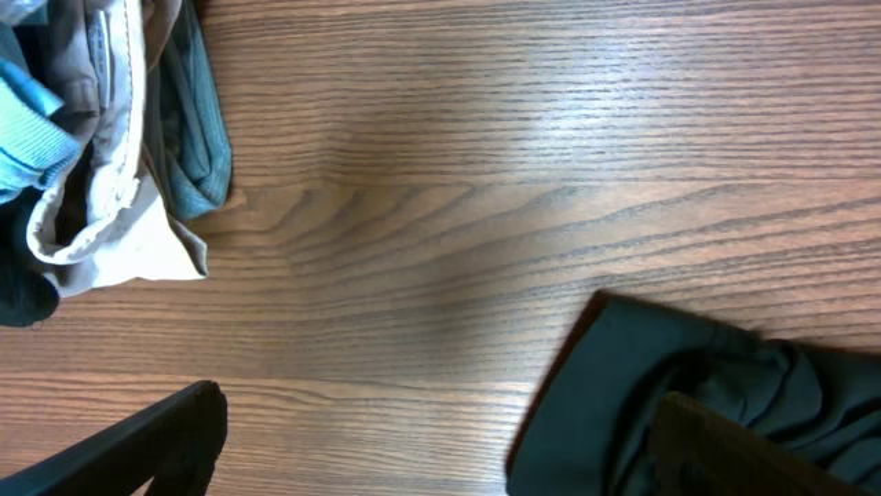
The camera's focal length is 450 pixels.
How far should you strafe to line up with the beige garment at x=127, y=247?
left 14.7 centimetres
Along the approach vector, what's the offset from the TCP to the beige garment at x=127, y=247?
about 11.6 centimetres
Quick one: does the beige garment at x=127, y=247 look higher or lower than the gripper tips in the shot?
higher
